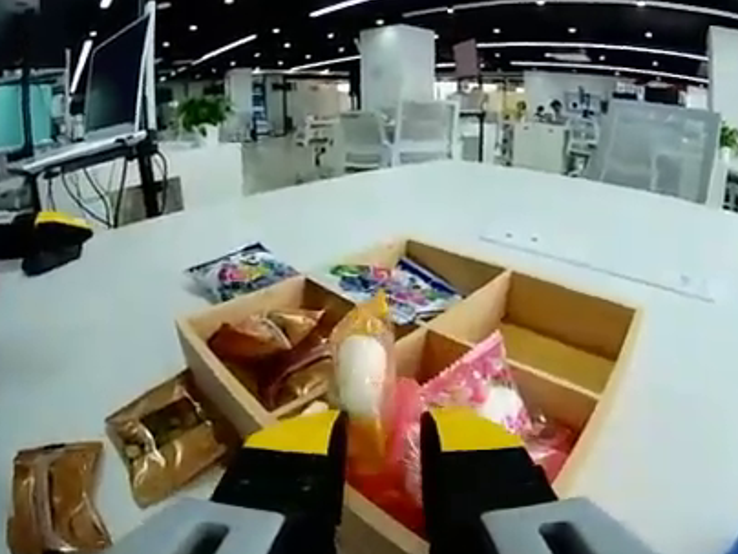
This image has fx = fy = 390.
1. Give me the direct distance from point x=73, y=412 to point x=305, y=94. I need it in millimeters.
5580 mm or so.
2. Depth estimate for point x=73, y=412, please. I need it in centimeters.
Maybe 18 cm.
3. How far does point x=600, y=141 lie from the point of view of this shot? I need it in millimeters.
Close to 1084 mm.
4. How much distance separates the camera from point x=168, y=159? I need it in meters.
Around 1.63 m.
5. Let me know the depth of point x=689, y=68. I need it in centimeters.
Close to 357 cm.
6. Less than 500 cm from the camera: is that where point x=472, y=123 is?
yes
